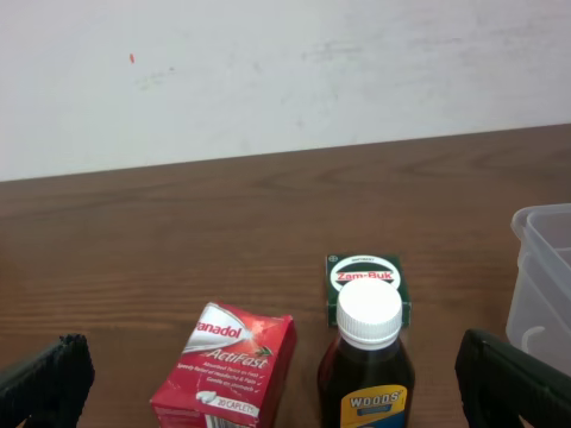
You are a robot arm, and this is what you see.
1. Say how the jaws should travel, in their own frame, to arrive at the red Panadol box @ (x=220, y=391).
Left: 1.0 inches, down: 5.0 inches, forward: 3.6 inches.
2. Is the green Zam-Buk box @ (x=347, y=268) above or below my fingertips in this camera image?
Above.
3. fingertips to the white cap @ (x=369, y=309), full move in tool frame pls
Right: 1.9 inches, down: 1.8 inches, forward: 2.7 inches.
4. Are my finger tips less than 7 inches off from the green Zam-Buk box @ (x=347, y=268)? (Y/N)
N.
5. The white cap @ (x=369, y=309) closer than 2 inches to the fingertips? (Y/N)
N.
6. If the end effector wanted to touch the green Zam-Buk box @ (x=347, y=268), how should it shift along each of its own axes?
Right: 2.8 inches, down: 4.4 inches, forward: 8.0 inches.
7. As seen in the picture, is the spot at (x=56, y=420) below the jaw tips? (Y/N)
Y.
